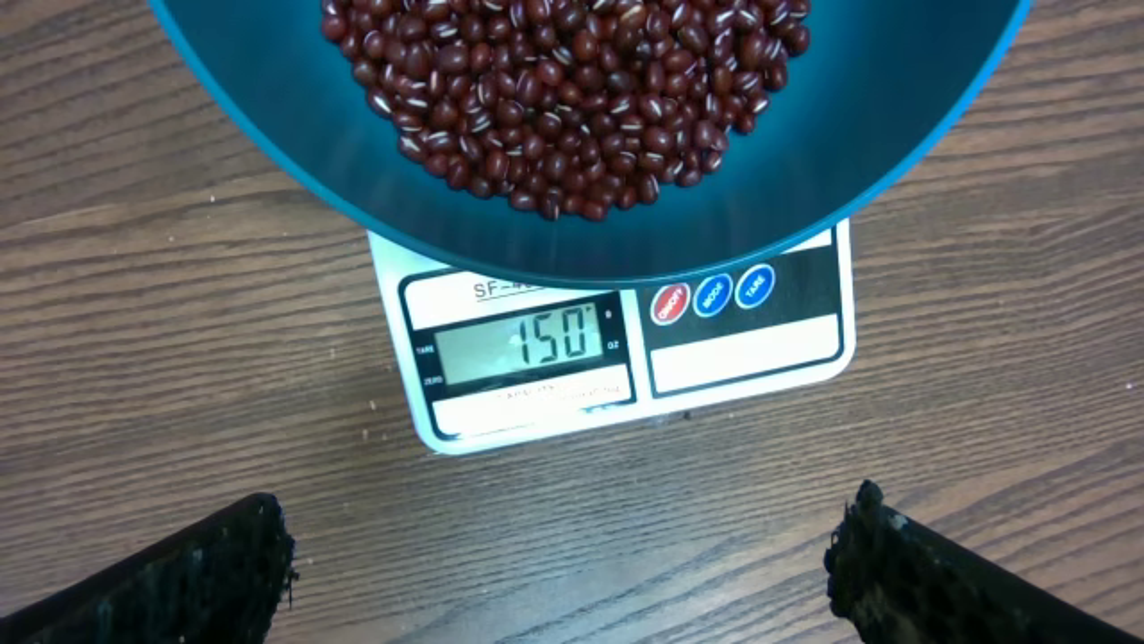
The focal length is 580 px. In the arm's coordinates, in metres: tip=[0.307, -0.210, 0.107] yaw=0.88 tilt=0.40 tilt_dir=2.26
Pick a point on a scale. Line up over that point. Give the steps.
Scale: at (533, 364)
Spot straight below the gripper: (547, 405)
Gap right in the image ≈ -0.005 m
Gap up in the image ≈ 0.014 m
Image right, in the arm's axes = (cos(yaw), sin(yaw)) = (cos(0.88), sin(0.88)) = (0.637, 0.771)
Image up, in the arm's axes = (-sin(yaw), cos(yaw)) = (-0.771, 0.637)
Move = gap right × image right + gap up × image up = -0.005 × (0.637, 0.771) + 0.014 × (-0.771, 0.637) = (-0.014, 0.005) m
Target = tip + move = (0.307, -0.210) + (-0.014, 0.005) = (0.293, -0.205) m
Distance to move = √((-0.014)² + 0.005²) = 0.015 m
Lined up to begin with (within 0.02 m)? 0.015 < 0.02, so yes
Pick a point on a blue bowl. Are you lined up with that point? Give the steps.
Blue bowl: at (891, 72)
Spot straight below the gripper: (547, 405)
Gap right in the image ≈ 0.071 m
Gap up in the image ≈ 0.086 m
Image right, in the arm's axes = (cos(yaw), sin(yaw)) = (cos(0.88), sin(0.88)) = (0.637, 0.771)
Image up, in the arm's axes = (-sin(yaw), cos(yaw)) = (-0.771, 0.637)
Move = gap right × image right + gap up × image up = 0.071 × (0.637, 0.771) + 0.086 × (-0.771, 0.637) = (-0.021, 0.110) m
Target = tip + move = (0.307, -0.210) + (-0.021, 0.110) = (0.286, -0.100) m
Distance to move = √((-0.021)² + 0.110²) = 0.112 m
Lined up (within 0.02 m)? 0.112 ≥ 0.02, so no
